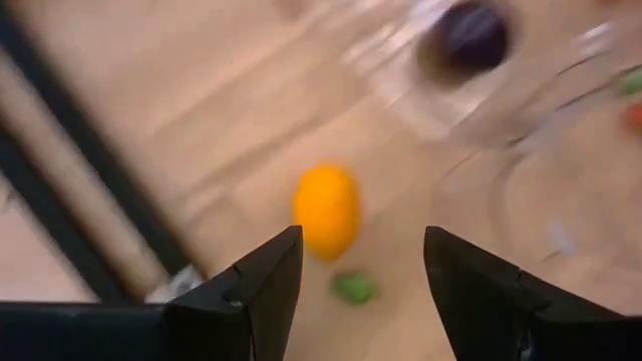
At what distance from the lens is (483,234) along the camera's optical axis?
12.50 inches

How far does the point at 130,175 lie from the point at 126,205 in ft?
0.081

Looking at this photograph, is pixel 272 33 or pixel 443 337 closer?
pixel 443 337

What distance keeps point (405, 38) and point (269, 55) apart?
0.128 metres

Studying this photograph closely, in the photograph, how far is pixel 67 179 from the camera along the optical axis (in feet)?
0.856

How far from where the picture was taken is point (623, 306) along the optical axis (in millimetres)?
342

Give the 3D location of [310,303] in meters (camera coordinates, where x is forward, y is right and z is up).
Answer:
(0.294, -0.012, -0.108)

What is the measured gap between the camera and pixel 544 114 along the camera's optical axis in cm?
32.6

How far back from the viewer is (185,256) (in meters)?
0.268

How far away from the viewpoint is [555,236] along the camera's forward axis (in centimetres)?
32.9

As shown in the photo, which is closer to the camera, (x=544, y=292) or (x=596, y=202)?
(x=544, y=292)

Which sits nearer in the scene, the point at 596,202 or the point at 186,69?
the point at 186,69

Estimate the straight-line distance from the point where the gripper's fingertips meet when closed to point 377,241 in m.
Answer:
0.199

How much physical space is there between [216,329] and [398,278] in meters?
0.281

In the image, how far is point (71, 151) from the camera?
0.856 ft

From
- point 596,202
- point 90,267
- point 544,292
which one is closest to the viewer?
point 544,292

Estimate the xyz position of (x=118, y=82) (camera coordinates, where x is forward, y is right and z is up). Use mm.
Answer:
(268, -171, 85)

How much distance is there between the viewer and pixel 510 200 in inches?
12.65

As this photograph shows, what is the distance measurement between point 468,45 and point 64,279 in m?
0.381

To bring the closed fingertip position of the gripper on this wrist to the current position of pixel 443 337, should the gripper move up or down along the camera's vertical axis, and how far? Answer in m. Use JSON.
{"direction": "down", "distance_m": 0.019}

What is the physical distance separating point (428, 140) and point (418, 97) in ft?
0.137

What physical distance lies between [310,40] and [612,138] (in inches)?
12.98

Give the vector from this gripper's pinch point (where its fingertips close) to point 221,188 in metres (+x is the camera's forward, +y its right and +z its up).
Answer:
(0.171, -0.099, 0.016)

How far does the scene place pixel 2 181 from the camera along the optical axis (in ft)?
0.825

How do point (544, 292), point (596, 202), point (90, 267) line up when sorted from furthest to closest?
1. point (596, 202)
2. point (90, 267)
3. point (544, 292)

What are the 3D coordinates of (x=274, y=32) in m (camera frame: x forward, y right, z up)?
(0.286, -0.044, 0.134)

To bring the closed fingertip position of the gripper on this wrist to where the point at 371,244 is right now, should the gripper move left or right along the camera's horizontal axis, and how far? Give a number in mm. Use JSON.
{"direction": "right", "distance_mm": 34}
